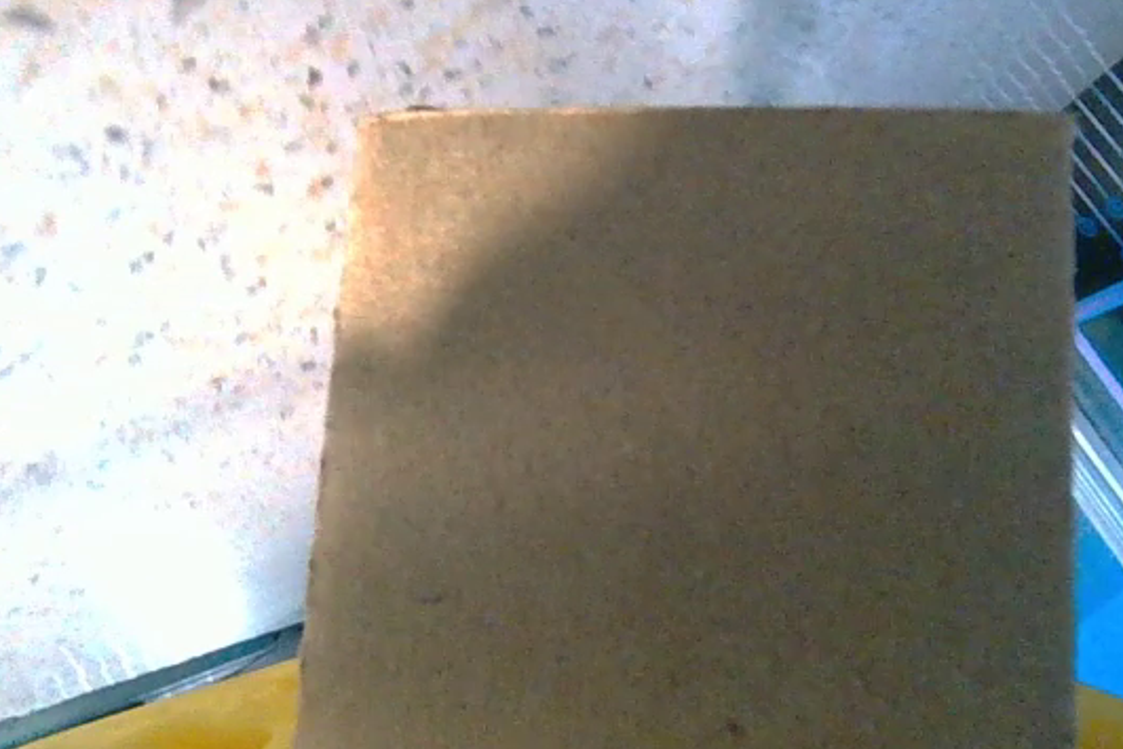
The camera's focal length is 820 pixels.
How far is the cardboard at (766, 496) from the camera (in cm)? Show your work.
True size ≈ 4.8 cm
Edge pixels: (321, 496), (1067, 496)
Size in the image = 1067 - 321 = 746 px
Depth = focal length × true size / size in the image = 820 × 4.8 / 746 = 5.3 cm
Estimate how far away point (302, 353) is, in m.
0.165
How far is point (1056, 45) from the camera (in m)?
0.358
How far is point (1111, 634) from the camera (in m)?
0.786
